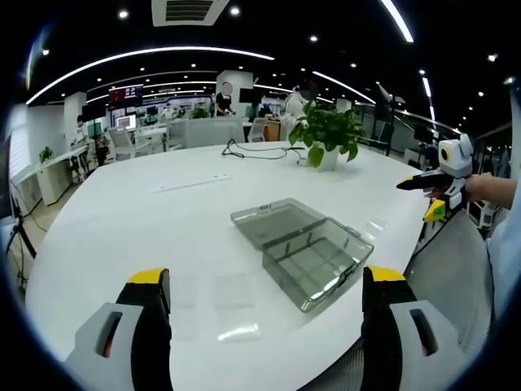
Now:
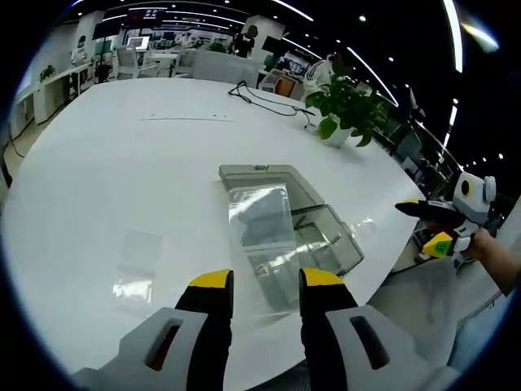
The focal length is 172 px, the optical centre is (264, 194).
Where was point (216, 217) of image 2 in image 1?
[238, 254]
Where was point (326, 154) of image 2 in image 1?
[324, 179]
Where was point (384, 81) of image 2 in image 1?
[358, 89]
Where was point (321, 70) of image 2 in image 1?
[293, 103]
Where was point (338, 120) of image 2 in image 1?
[322, 145]
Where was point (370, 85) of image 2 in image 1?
[347, 99]
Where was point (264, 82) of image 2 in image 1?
[252, 134]
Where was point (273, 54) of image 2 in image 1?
[252, 103]
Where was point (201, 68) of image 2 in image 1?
[191, 136]
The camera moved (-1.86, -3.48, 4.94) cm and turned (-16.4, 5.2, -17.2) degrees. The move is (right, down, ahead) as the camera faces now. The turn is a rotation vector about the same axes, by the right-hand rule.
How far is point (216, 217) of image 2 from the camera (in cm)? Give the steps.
In image 1: (238, 254)
Lens distortion: small
With the camera's turn undone = (238, 254) rotated by (16.4, -5.2, 17.2) degrees = (215, 192)
Disparity in y = 192 - 217 = -25 px
Pixels from centre = 192 - 194 = -2 px
Depth = (focal length * move down - pixels from centre * move ahead) / disparity = (172 * (-3.48) - (-2) * 4.94) / (-25) = (-598.56 - (-9.88)) / (-25) = -588.68 / (-25) = 23.5 cm
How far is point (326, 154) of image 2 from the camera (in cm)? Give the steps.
In image 1: (324, 179)
Lens distortion: small
With the camera's turn undone = (324, 179) rotated by (16.4, -5.2, 17.2) degrees = (319, 146)
Disparity in y = 146 - 154 = -8 px, too small to triangulate
Estimated depth: about 57.5 cm
